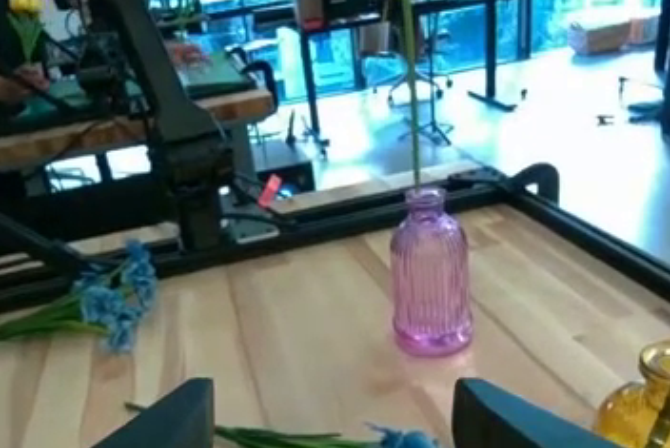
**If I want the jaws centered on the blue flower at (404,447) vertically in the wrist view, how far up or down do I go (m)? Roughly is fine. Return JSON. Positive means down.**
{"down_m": 0.14}

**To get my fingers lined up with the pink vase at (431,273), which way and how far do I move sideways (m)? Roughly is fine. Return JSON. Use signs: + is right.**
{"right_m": 0.10}

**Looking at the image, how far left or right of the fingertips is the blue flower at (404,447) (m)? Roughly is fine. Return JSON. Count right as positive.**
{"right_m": 0.05}

